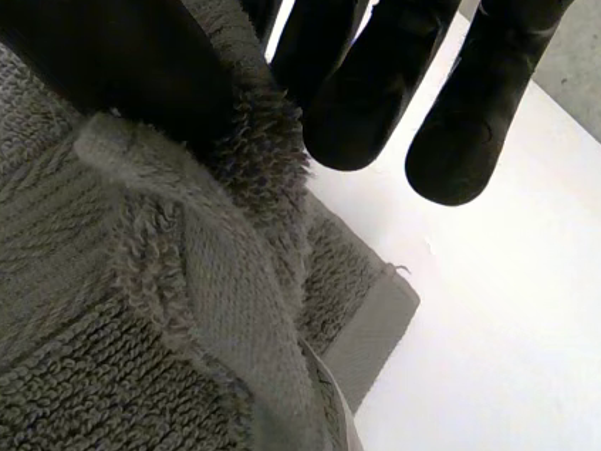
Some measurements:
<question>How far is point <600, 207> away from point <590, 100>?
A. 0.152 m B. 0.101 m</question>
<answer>A</answer>
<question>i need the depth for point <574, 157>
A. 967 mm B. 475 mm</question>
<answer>B</answer>
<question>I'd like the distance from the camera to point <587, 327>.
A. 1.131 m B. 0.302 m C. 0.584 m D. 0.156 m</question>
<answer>B</answer>
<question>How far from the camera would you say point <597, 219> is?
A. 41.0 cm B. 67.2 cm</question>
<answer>A</answer>
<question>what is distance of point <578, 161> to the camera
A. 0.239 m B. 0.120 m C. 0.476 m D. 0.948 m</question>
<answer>C</answer>
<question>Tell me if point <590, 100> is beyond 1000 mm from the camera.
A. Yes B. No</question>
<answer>B</answer>
